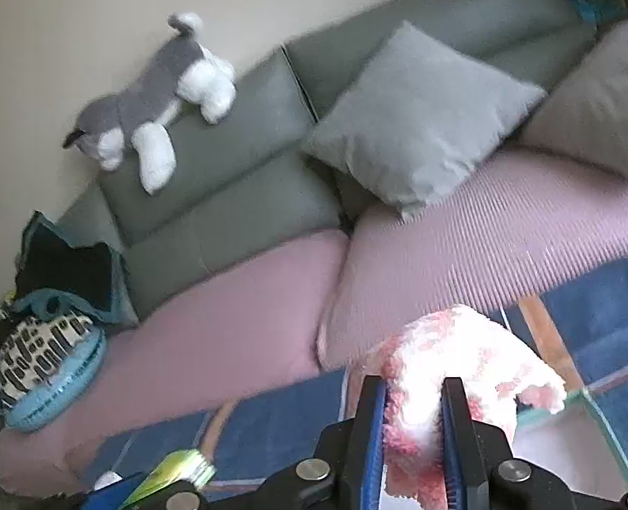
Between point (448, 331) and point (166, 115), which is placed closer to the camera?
point (448, 331)

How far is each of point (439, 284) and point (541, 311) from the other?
0.171 meters

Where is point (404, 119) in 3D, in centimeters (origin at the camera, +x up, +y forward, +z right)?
(26.4, 78.1, 16.7)

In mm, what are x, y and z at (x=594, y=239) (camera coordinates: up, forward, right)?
(23, 443, 342)

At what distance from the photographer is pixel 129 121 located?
3.937 ft

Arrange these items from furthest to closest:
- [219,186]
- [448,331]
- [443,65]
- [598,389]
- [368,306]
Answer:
[219,186]
[443,65]
[368,306]
[598,389]
[448,331]

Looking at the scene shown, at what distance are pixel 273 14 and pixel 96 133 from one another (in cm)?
64.9

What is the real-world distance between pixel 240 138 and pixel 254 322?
0.568m

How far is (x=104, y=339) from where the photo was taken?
1215 millimetres

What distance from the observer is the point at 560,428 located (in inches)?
10.72

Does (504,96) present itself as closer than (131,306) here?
Yes

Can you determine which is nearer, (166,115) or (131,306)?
(166,115)

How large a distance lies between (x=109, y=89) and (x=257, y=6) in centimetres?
62.4

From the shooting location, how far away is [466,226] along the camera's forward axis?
622 millimetres

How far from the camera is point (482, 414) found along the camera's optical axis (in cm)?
11.6

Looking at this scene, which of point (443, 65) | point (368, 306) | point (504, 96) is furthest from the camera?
point (443, 65)

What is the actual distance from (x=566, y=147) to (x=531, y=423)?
1.694ft

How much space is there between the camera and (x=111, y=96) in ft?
3.945

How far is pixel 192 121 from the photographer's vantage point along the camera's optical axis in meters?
1.176

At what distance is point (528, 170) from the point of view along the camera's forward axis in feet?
2.175

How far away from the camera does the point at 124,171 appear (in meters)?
1.276

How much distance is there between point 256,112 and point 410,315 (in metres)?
0.801

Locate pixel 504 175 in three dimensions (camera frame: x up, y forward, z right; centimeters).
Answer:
(14.6, 69.6, 33.4)
